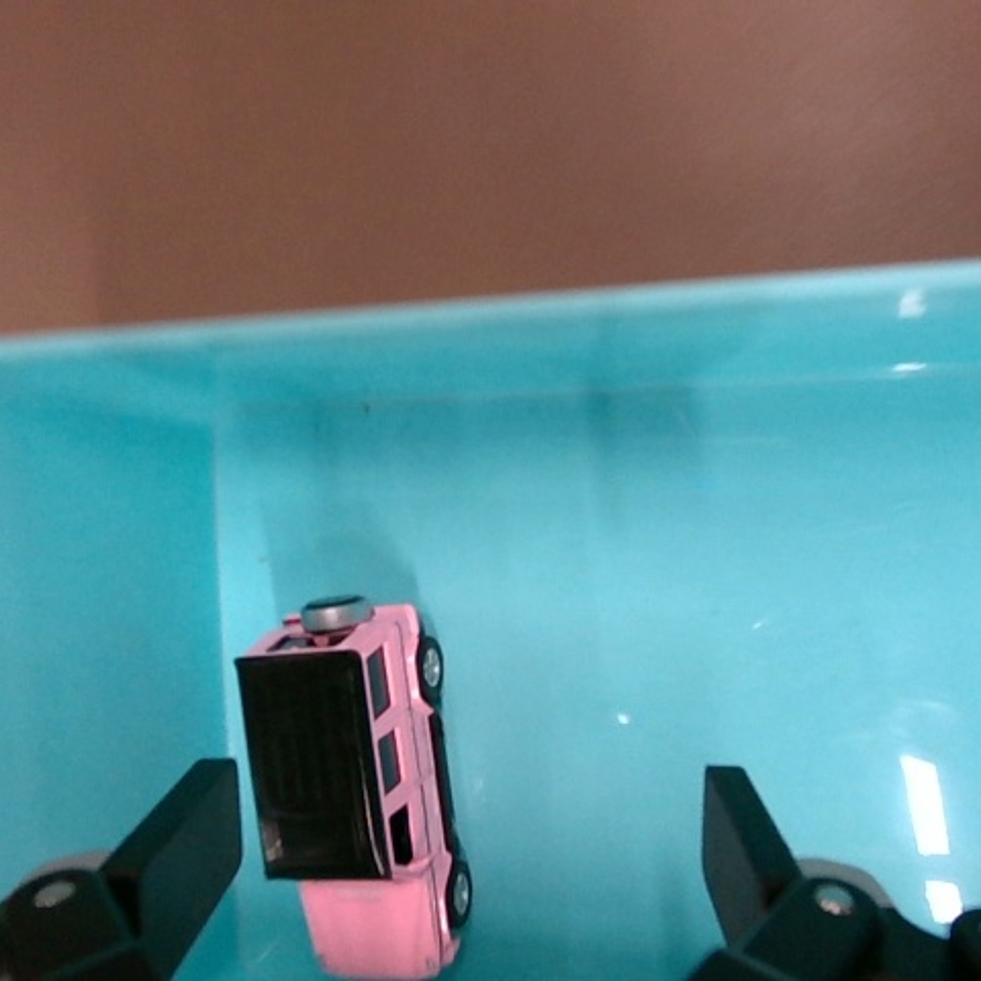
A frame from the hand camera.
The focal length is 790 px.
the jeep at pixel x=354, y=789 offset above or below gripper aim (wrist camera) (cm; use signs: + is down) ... 2.4
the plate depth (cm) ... No plate in this image
